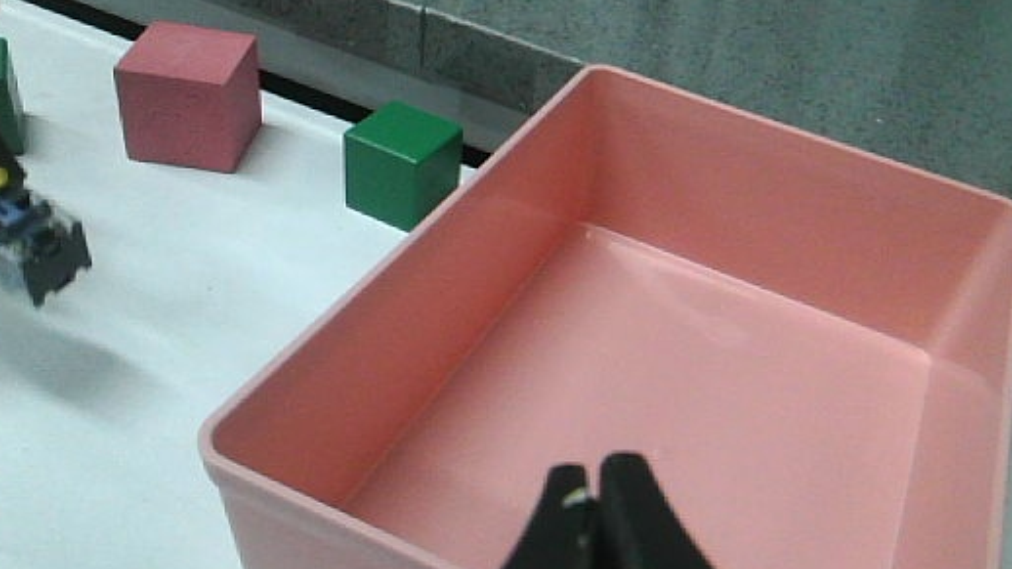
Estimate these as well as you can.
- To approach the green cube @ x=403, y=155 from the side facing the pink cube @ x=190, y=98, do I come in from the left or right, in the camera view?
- left
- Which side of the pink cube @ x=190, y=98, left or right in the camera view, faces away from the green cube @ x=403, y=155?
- left
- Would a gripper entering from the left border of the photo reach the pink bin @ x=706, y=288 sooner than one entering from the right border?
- no
